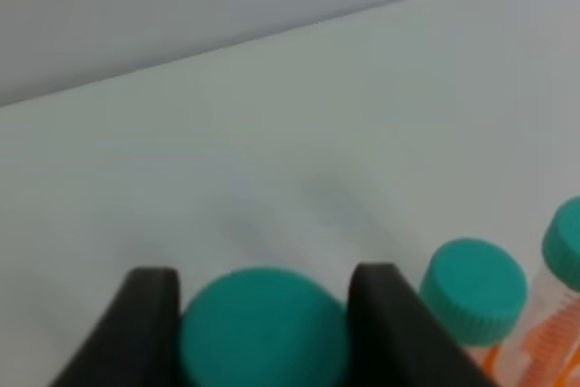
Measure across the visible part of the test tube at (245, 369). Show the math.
Real span ~ 1.8 cm
Edge pixels: (181, 369), (346, 369)
Apparent span = 346 - 181 = 165 px
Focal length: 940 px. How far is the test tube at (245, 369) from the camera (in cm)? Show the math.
Depth = focal length * real span / apparent span = 940 * 1.8 / 165 = 10.3 cm
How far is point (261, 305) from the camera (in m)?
0.109
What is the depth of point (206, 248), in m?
0.351
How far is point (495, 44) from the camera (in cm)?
45.6
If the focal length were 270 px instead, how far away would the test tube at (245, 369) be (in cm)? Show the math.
Depth = focal length * real span / apparent span = 270 * 1.8 / 165 = 2.9 cm
